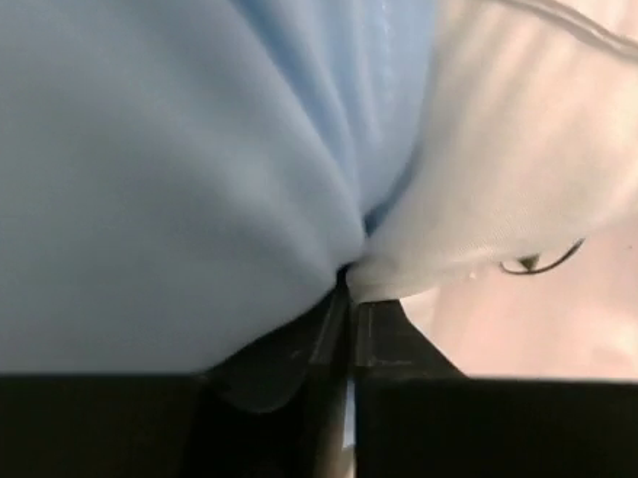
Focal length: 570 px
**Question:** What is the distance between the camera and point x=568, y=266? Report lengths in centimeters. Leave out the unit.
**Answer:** 60.9

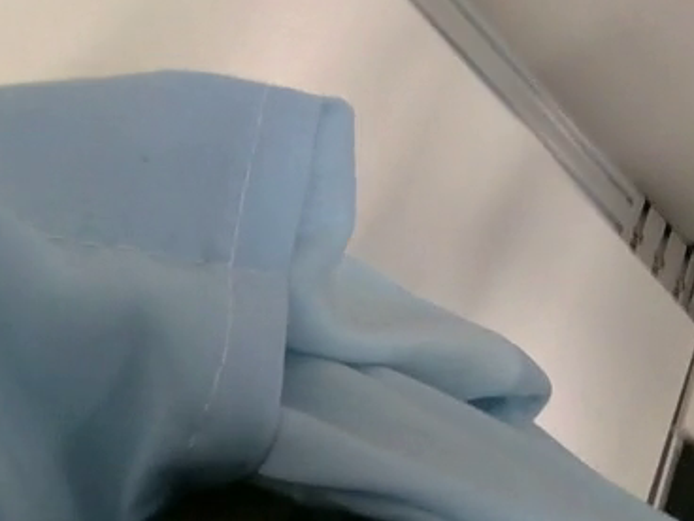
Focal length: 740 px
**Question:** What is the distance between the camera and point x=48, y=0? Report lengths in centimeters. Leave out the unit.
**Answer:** 34.3

